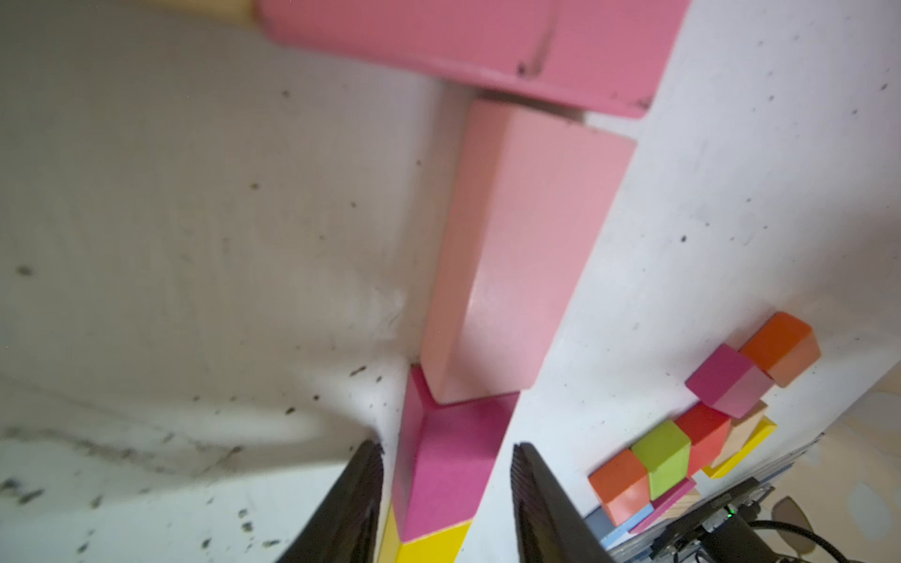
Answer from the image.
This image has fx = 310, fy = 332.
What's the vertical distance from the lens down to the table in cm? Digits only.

6.0

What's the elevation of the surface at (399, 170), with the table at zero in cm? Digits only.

0.0

